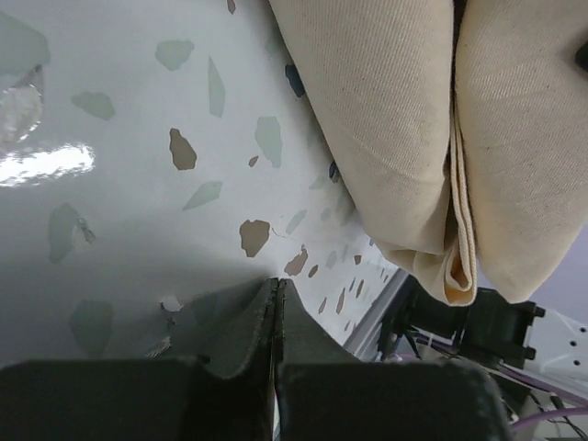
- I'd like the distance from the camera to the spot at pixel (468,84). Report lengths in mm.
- Approximately 107 mm.
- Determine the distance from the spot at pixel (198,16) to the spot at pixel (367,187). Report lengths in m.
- My estimate is 0.093 m.
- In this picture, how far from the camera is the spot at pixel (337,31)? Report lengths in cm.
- Around 8.9 cm.
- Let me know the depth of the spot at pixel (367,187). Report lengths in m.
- That's 0.152 m.
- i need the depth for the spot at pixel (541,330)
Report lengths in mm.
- About 383 mm from the camera.
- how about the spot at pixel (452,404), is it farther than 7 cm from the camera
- no
